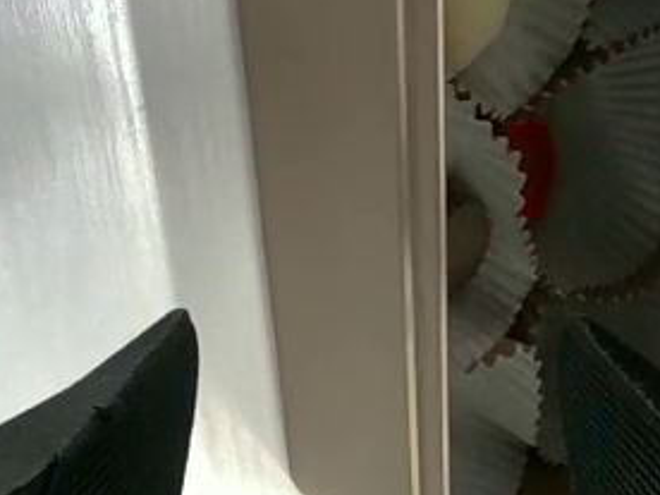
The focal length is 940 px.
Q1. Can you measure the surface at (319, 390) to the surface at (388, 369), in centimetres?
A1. Around 3.2 centimetres.

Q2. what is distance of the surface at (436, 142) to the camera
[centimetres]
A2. It's about 15.2 centimetres away.

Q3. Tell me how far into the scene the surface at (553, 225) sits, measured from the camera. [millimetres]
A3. Looks like 246 millimetres.

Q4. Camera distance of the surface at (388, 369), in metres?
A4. Looks like 0.184 metres.

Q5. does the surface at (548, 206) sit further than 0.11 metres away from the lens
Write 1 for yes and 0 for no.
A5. 1

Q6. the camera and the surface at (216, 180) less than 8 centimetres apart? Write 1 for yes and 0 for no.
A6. 0

